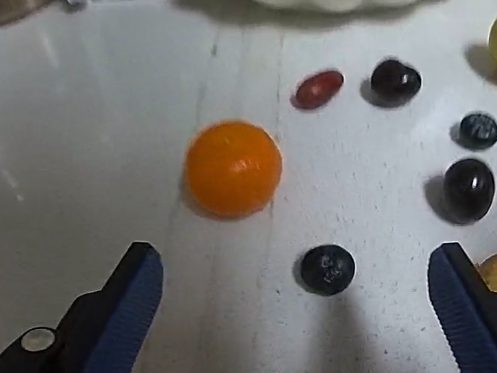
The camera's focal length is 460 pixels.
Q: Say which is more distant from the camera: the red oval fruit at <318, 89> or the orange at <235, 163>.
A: the red oval fruit
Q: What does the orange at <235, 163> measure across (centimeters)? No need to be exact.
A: 4 cm
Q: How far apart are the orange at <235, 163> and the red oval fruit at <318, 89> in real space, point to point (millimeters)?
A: 84 mm
